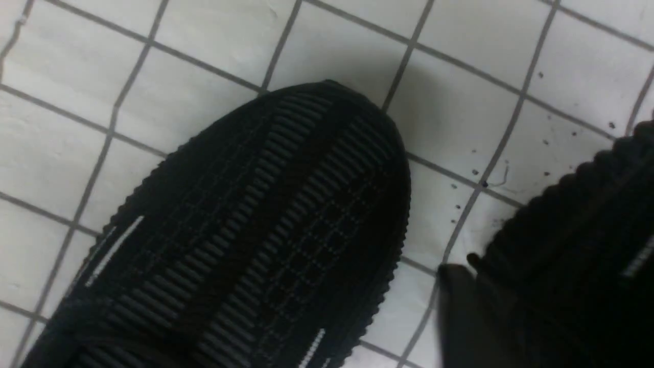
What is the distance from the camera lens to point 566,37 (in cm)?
18.5

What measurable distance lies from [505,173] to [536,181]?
1.3cm

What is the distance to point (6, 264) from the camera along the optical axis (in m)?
0.189

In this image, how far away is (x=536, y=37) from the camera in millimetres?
186

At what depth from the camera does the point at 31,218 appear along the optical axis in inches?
7.39

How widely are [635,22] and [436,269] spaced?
12.4 cm

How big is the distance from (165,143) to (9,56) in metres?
0.070

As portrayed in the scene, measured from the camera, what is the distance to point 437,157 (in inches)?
7.33

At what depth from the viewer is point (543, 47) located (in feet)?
0.608

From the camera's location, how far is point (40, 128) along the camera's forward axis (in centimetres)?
18.6

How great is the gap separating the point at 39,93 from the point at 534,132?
198 millimetres

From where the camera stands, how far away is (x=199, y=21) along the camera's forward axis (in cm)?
18.4

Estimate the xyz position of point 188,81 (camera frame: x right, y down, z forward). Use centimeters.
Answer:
(-5.6, -4.3, 18.6)

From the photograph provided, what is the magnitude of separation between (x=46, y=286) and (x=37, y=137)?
0.060 m

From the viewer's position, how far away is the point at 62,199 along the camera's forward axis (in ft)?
0.615

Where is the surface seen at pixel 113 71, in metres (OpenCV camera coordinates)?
(-0.085, -0.046, 0.186)

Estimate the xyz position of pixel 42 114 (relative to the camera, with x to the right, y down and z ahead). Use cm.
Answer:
(-11.4, -2.9, 18.6)

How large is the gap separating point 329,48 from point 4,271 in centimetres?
16.0
